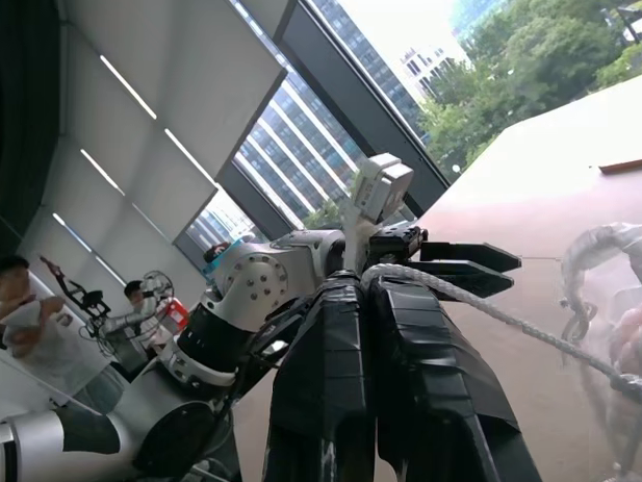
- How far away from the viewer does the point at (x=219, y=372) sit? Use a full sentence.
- The point at (x=219, y=372) sits 31.8 centimeters from the camera.
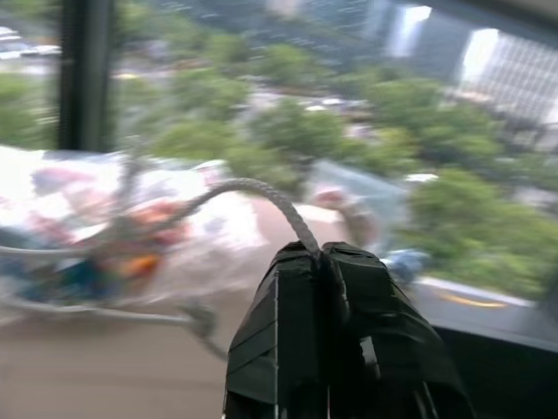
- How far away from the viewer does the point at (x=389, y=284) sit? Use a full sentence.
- The point at (x=389, y=284) sits 7.2 centimeters from the camera.
